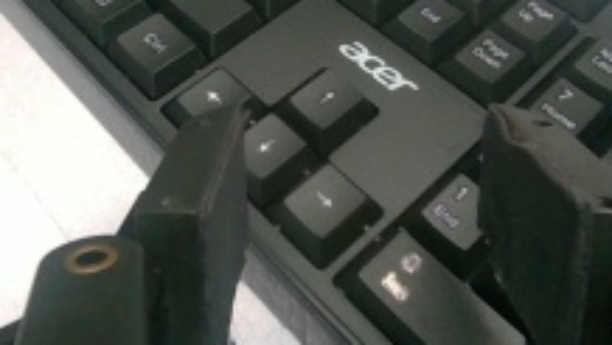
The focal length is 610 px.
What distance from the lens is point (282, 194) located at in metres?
0.14

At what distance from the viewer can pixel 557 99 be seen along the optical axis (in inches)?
5.61

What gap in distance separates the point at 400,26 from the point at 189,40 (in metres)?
0.06

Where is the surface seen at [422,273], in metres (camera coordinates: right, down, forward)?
(0.023, 0.020, 0.123)

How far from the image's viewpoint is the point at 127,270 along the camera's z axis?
0.07m

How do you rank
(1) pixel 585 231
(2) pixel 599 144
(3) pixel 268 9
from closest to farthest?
(1) pixel 585 231 → (2) pixel 599 144 → (3) pixel 268 9

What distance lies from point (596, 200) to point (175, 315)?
0.169 feet

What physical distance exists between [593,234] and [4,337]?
0.07 meters

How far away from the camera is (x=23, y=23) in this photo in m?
0.18

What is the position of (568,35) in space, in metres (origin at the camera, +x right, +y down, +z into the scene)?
(0.069, -0.036, 0.156)

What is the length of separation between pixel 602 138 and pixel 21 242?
14.0 centimetres

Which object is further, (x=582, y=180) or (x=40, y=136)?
(x=40, y=136)

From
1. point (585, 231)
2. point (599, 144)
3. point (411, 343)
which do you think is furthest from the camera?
point (599, 144)

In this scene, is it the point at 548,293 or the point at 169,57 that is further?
the point at 169,57

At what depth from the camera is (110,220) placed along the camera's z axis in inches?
5.95

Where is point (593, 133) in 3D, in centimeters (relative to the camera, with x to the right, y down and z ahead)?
(6.7, -0.9, 14.1)

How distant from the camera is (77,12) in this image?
0.16 m

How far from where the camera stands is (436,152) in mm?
141

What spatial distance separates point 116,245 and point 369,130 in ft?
0.27

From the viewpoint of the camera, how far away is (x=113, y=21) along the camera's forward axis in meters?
0.16

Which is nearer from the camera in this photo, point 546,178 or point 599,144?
point 546,178

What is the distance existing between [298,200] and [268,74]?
0.126 feet

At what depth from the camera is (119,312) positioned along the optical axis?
0.06 metres
